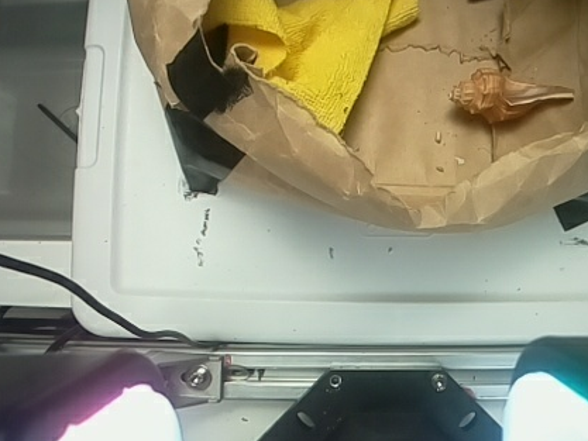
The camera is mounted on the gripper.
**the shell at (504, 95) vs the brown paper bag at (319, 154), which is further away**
the shell

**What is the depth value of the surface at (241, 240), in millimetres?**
285 mm

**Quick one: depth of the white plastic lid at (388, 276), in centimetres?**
27.6 cm

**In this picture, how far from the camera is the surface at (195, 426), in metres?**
0.279 m

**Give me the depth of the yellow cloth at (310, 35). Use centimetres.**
28.1 cm

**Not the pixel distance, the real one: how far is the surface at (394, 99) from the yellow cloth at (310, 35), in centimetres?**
6.4 cm

